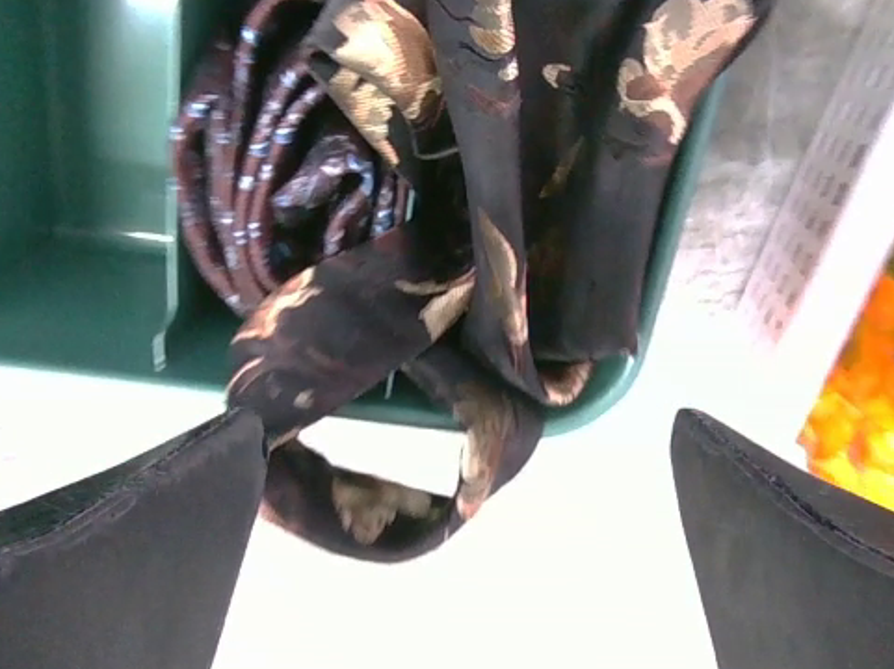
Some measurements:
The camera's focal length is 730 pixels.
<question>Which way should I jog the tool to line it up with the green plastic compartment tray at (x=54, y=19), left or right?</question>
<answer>left</answer>
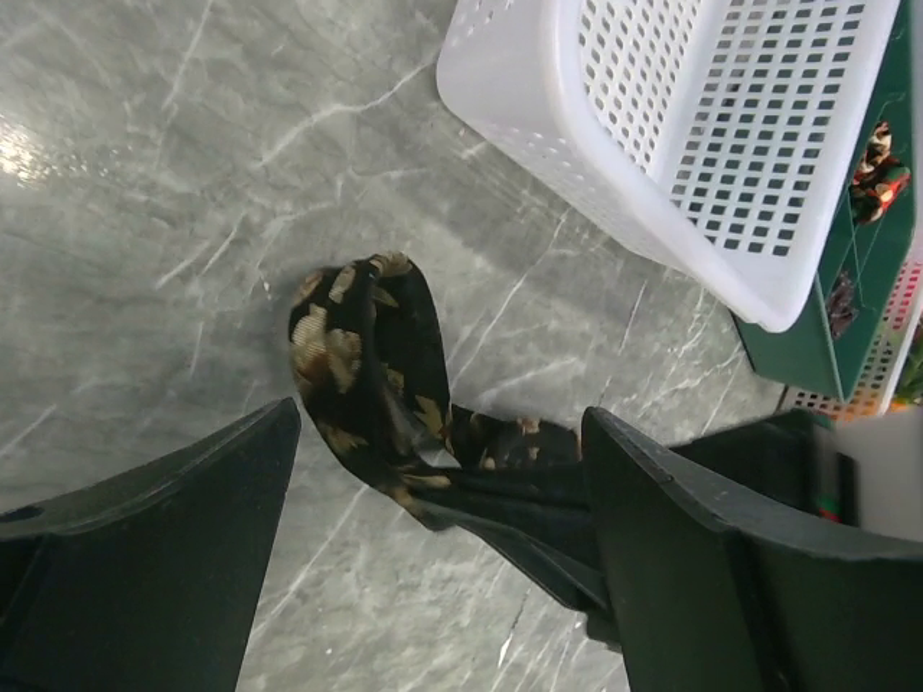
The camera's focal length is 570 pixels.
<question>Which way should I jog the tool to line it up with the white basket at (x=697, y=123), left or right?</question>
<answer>right</answer>
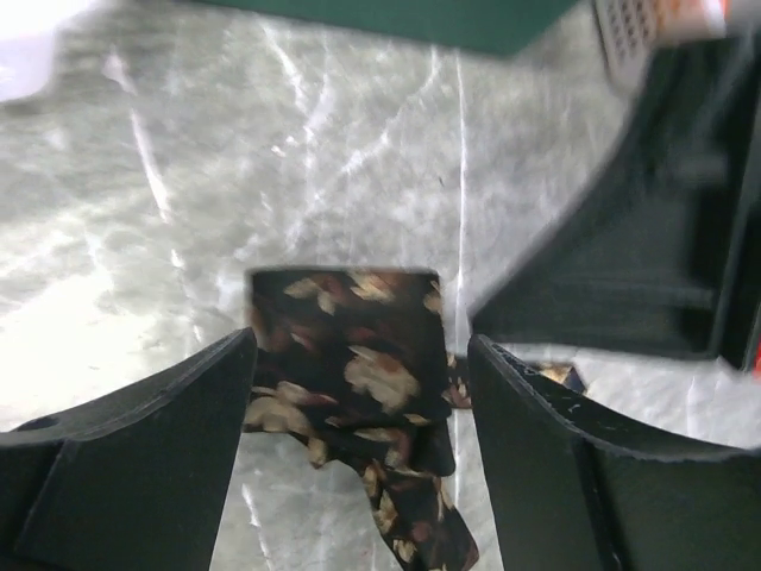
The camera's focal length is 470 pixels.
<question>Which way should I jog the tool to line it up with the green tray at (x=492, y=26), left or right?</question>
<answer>right</answer>
